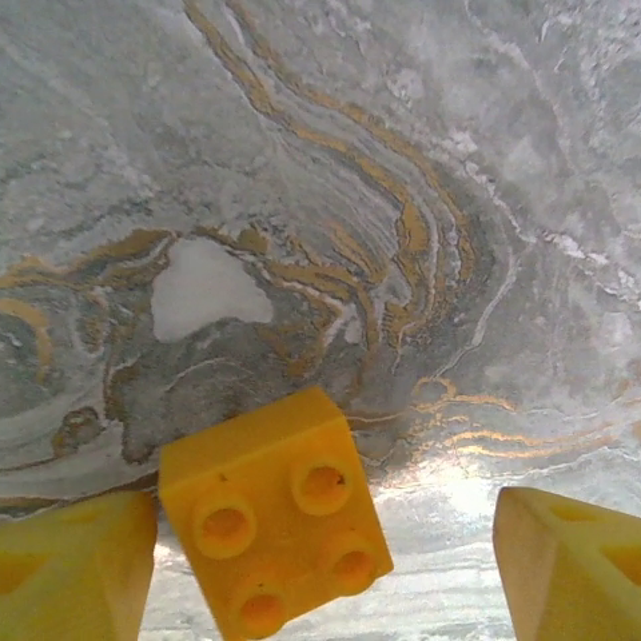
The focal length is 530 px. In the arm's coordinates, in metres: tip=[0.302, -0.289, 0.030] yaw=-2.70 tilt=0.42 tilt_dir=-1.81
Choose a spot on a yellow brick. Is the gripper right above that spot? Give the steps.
Yellow brick: at (275, 528)
Where the gripper would land: (322, 518)
Offset right in the image ≈ -0.009 m
Offset up in the image ≈ 0.003 m
Image right, in the arm's axes = (cos(yaw), sin(yaw)) = (cos(-2.70), sin(-2.70)) = (-0.904, -0.427)
Image up, in the arm's axes = (-sin(yaw), cos(yaw)) = (0.427, -0.904)
Move = offset right × image right + offset up × image up = -0.009 × (-0.904, -0.427) + 0.003 × (0.427, -0.904) = (0.009, 0.001) m
Target = tip + move = (0.302, -0.289) + (0.009, 0.001) = (0.311, -0.288) m
Distance to move = √(0.009² + 0.001²) = 0.009 m
Lined up (within 0.02 m)? 0.009 < 0.02, so yes
